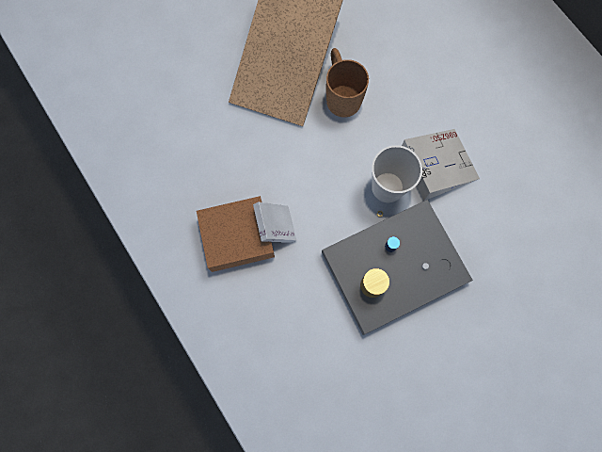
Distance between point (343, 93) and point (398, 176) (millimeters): 182
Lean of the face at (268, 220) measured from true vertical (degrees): 38
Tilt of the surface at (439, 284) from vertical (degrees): 90
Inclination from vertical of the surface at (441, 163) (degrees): 66
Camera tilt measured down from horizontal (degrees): 76
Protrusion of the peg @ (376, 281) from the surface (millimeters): 46
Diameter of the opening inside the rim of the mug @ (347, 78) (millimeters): 66
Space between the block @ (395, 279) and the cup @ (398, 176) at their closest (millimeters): 22
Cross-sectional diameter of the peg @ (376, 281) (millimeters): 39
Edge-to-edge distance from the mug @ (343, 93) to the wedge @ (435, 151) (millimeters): 99
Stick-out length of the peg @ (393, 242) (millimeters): 29
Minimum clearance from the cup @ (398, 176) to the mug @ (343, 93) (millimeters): 104
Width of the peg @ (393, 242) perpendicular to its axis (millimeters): 19
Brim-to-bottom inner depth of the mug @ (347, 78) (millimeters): 77
